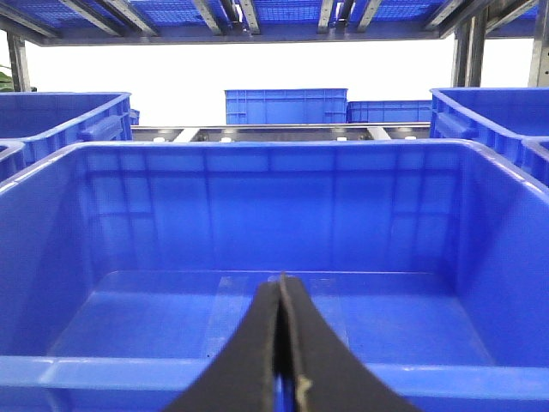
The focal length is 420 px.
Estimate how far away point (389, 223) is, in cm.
47.5
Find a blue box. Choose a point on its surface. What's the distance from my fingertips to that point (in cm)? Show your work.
Where the fingertips would meet: pixel (282, 312), depth ≈ 11.7 cm
Blue box: pixel (305, 106), depth ≈ 149.1 cm
Forward = object depth − fingertip depth = 149.1 − 11.7 = 137.4 cm
Right of the fingertips ≈ 11.7 cm
Down from the fingertips ≈ -34.7 cm
Straight-line distance = √(forward² + right² + down²) = √(137.4² + 11.7² + (-34.7)²) = 142.2 cm
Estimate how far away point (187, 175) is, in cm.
46.1
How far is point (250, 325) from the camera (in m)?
0.089
